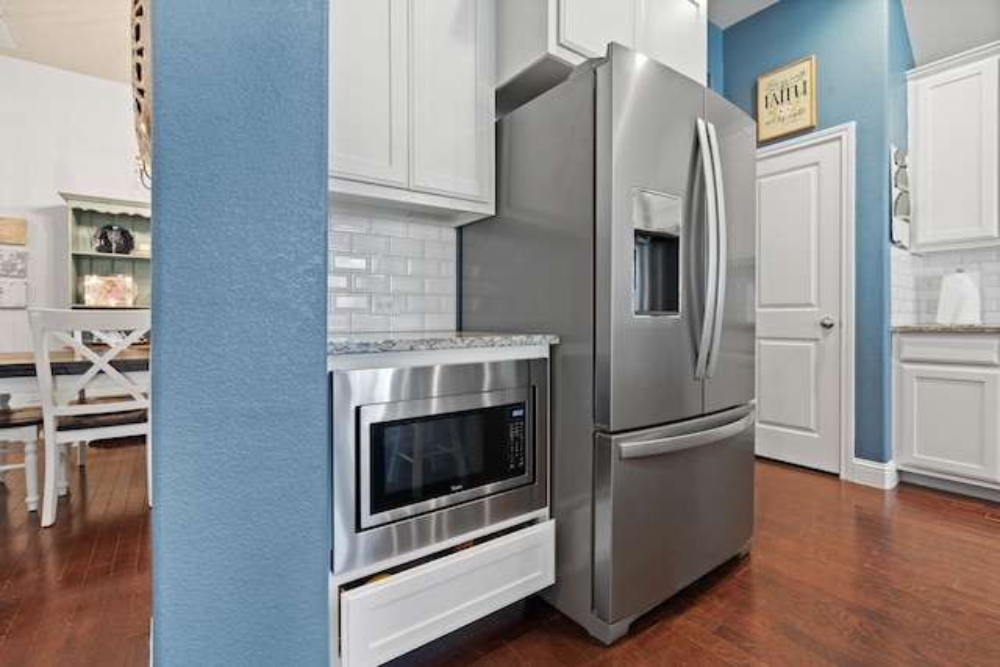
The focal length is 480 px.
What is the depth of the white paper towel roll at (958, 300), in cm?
296.3
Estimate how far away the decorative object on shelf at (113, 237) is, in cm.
426.2
